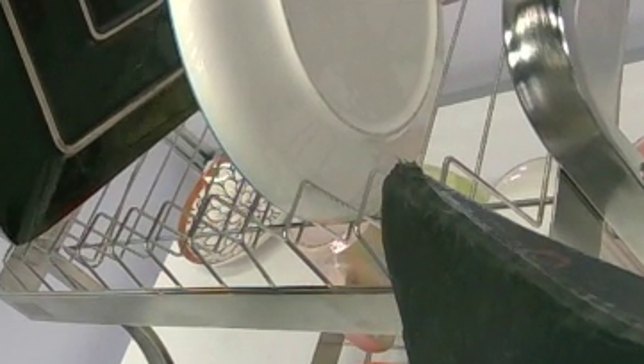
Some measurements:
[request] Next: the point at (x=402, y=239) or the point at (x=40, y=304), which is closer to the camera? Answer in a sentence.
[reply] Of the point at (x=402, y=239) and the point at (x=40, y=304), the shallower in depth is the point at (x=402, y=239).
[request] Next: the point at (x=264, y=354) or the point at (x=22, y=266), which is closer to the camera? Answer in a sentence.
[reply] Of the point at (x=264, y=354) and the point at (x=22, y=266), the shallower in depth is the point at (x=22, y=266).
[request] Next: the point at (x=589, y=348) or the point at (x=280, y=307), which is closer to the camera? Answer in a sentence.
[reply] Of the point at (x=589, y=348) and the point at (x=280, y=307), the shallower in depth is the point at (x=589, y=348).
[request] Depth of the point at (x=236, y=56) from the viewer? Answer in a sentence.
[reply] In camera coordinates, the point at (x=236, y=56) has a depth of 26.7 cm.
